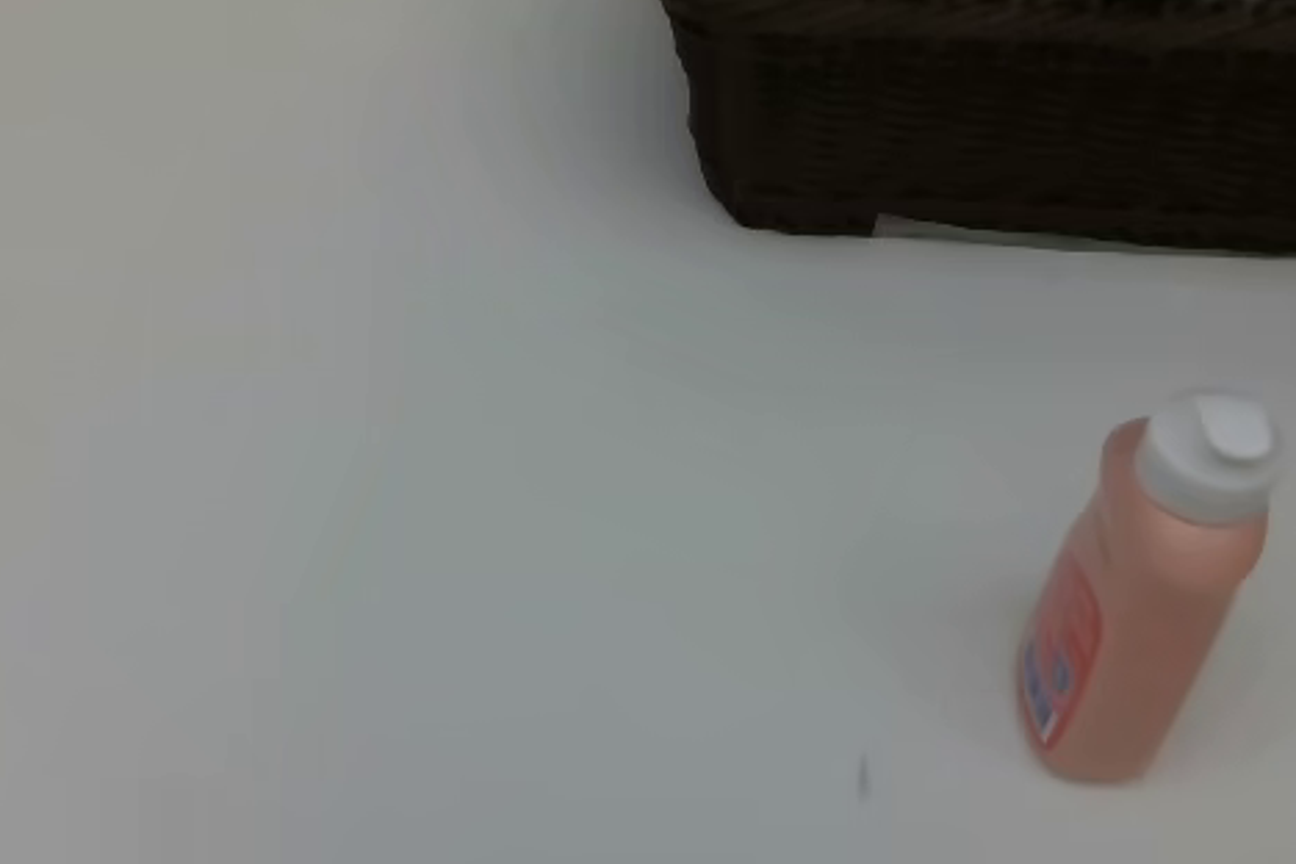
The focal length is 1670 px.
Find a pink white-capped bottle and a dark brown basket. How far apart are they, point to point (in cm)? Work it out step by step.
Pink white-capped bottle: at (1142, 599), depth: about 35.1 cm
Dark brown basket: at (1026, 126), depth: about 48.0 cm
Difference in the image plane: about 13.2 cm
Depth difference = 48.0 - 35.1 = 12.9 cm
Straight-line distance = sqrt(difference in the image plane^2 + depth difference^2) = sqrt(13.2^2 + 12.9^2) = 18.5 cm
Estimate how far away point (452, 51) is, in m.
0.589
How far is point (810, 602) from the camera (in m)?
0.446
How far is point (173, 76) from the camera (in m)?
0.576
